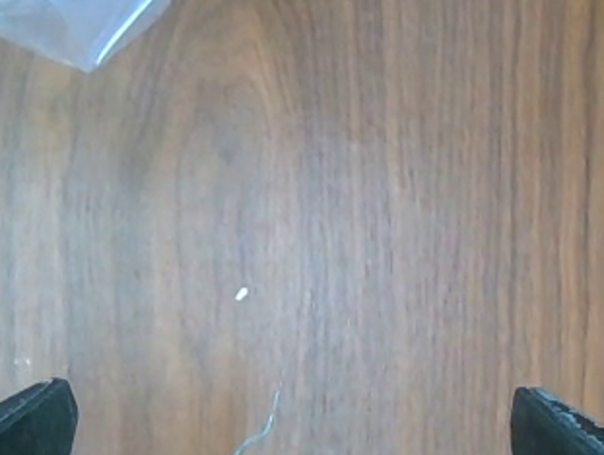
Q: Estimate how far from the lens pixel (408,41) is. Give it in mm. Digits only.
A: 313
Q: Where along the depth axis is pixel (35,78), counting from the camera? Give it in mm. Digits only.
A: 279
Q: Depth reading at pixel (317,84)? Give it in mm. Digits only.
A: 302
